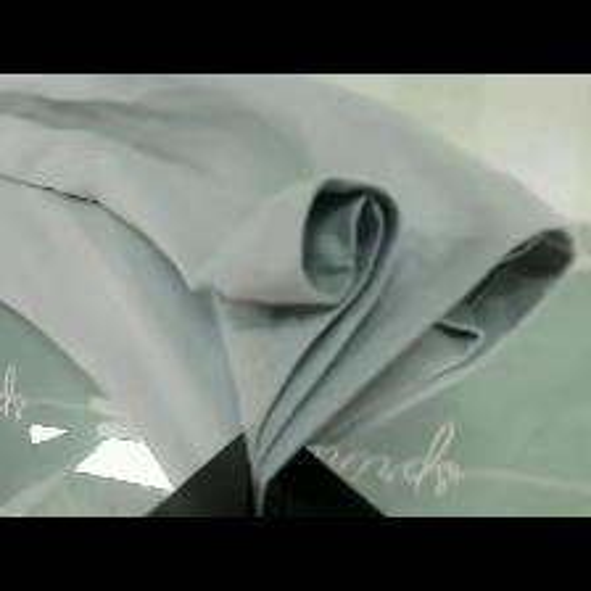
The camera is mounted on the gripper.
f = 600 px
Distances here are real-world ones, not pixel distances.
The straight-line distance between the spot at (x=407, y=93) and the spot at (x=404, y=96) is 0.002 m.
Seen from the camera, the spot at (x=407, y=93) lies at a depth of 0.291 m.
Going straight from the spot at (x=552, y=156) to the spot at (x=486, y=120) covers 0.034 m.
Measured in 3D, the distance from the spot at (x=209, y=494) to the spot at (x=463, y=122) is 0.226 m.
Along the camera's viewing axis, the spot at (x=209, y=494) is 0.141 m out.
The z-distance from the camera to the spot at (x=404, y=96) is 0.291 m.
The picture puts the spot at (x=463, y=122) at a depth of 0.286 m.
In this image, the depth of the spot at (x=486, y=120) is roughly 0.282 m.
